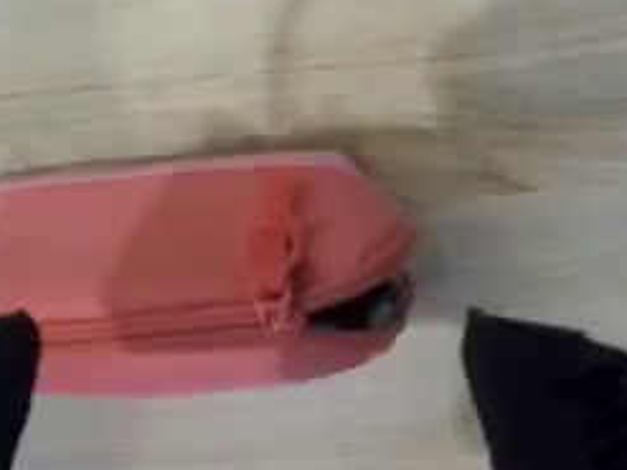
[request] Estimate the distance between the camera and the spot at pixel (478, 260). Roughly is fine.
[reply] 36 cm
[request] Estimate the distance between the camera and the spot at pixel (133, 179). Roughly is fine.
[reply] 34 cm
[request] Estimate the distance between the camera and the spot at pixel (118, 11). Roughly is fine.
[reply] 36 cm
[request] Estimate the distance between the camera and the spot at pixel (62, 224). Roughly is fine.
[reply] 32 cm
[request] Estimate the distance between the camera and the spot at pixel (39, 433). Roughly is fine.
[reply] 40 cm
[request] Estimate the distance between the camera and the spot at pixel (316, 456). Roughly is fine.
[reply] 39 cm
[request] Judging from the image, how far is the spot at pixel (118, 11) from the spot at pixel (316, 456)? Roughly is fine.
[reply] 20 cm
